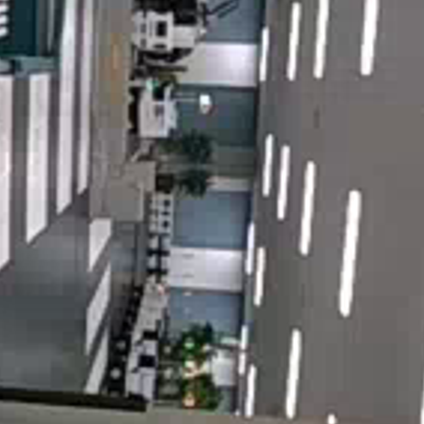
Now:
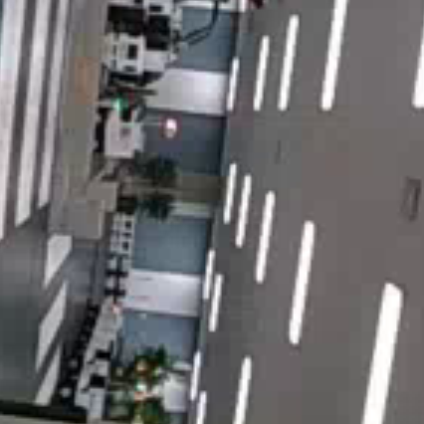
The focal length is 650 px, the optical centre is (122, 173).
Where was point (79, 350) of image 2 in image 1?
[126, 331]
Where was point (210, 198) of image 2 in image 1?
[247, 172]
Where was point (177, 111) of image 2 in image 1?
[208, 86]
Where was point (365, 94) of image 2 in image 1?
[408, 56]
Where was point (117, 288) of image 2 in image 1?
[160, 267]
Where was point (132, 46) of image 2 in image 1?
[161, 23]
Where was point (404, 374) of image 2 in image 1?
out of view
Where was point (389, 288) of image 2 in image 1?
out of view
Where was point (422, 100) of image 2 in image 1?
out of view
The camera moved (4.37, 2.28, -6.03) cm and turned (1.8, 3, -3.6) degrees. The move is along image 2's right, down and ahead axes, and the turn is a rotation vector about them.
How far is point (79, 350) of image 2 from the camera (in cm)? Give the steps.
In image 1: (126, 331)
Lens distortion: small
Without the rotation = (126, 331) rotated by (-1.8, -3, 3.6) degrees = (81, 352)
Shift in x = 81 - 79 = 2 px, too small to triangulate
Depth ≈ 1065.9 cm
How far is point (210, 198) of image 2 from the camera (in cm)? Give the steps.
In image 1: (247, 172)
Lens distortion: small
Without the rotation = (247, 172) rotated by (-1.8, -3, 3.6) degrees = (211, 199)
Shift in x = 211 - 210 = 1 px, too small to triangulate
Depth ≈ 1399.5 cm
